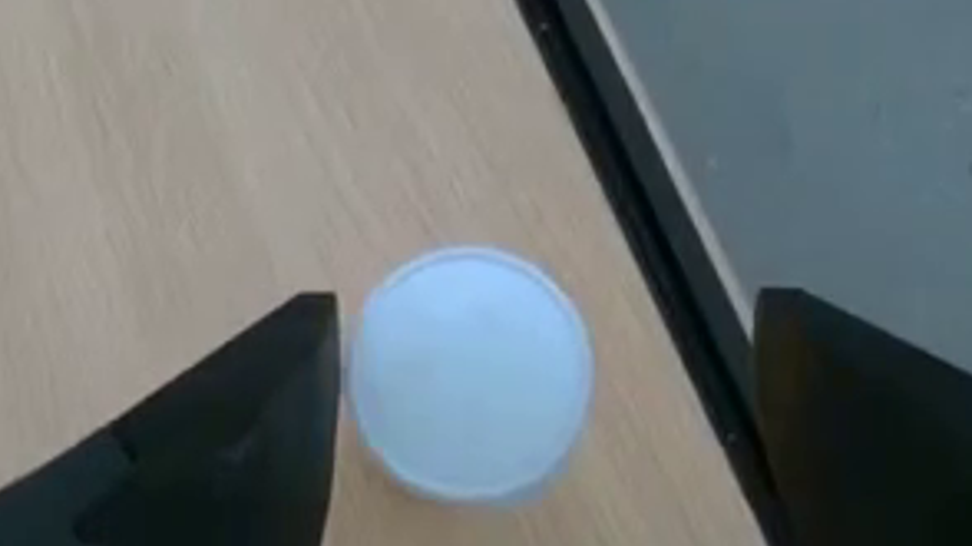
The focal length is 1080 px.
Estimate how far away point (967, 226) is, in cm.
112.0
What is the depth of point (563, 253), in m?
0.178
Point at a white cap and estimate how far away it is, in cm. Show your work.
Pixel: (471, 355)
Opposite edges: (469, 249), (469, 501)
Size in pixels = 501 - 249 = 252 px
Physical size ~ 2.5 cm
Distance from the camera = focal length * physical size / size in pixels = 1080 * 2.5 / 252 = 10.7 cm
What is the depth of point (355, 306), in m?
0.172
